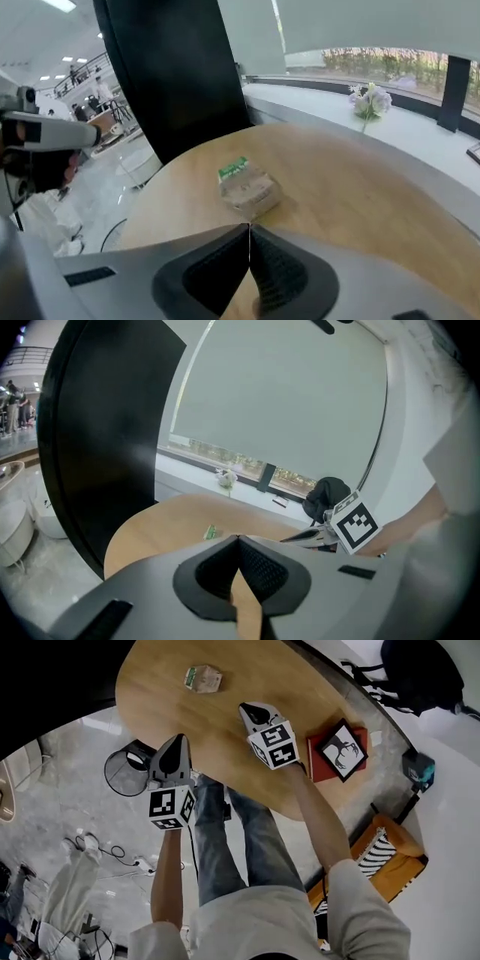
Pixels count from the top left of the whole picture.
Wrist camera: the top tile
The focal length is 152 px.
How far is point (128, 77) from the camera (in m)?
0.380
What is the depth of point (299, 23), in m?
0.612
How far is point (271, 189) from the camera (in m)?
0.206
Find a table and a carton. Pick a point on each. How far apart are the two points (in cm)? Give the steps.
Table: pixel (382, 202), depth ~ 16.3 cm
Carton: pixel (246, 184), depth ~ 22.7 cm
Difference in the image plane ~ 18.6 cm
Depth difference = 22.7 - 16.3 = 6.4 cm
Distance = sqrt(difference in the image plane**2 + depth difference**2) = sqrt(18.6**2 + 6.4**2) = 19.7 cm
